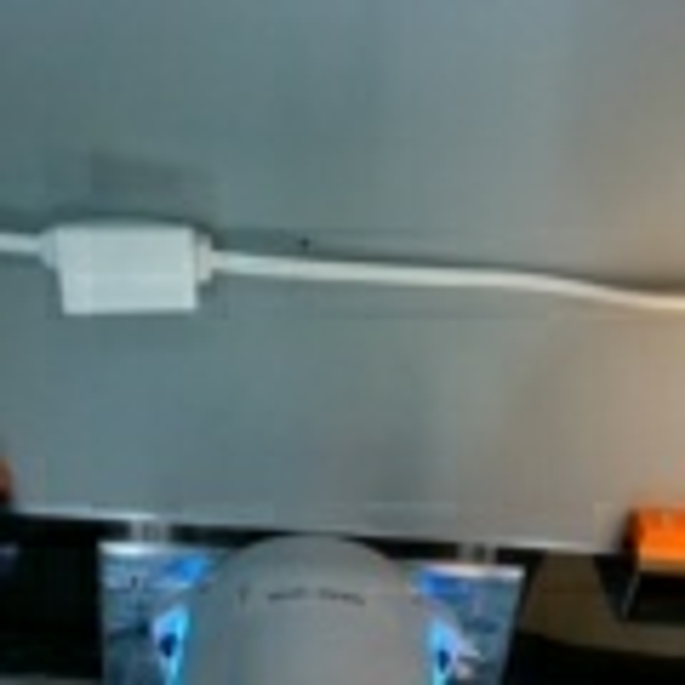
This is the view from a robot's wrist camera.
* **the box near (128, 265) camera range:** 29.3 cm
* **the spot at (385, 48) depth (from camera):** 28.8 cm
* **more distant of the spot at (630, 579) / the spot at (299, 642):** the spot at (299, 642)
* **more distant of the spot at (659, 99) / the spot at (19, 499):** the spot at (19, 499)
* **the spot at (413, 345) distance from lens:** 33.5 cm
